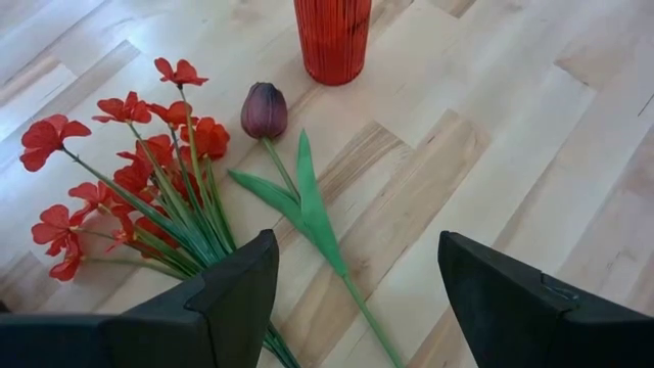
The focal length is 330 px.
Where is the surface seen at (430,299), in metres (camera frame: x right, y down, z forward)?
(0.070, 0.078, 0.229)

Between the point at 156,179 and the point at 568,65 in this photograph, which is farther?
the point at 568,65

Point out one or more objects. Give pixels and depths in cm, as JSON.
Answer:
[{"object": "dark purple tulip bud", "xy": [265, 108], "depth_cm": 24.0}]

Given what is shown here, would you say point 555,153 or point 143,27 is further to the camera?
point 143,27

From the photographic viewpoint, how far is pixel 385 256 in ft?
0.782

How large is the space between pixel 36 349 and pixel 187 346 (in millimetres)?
21

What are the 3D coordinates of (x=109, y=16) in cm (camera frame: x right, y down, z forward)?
(-20.3, -15.7, 30.2)

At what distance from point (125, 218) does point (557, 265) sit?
30.3cm

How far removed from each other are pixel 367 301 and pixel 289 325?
0.184 feet

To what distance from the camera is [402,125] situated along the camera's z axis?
0.877 feet

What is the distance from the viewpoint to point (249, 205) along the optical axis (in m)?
0.251

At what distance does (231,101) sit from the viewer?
10.86 inches

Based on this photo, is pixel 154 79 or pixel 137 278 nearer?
pixel 137 278

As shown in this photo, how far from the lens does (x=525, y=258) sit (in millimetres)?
236

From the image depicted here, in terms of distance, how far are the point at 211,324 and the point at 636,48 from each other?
1.279 ft

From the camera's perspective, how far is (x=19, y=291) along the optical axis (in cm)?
23.5

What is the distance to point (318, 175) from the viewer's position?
25.7 cm

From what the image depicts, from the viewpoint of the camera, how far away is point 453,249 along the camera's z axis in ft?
0.314
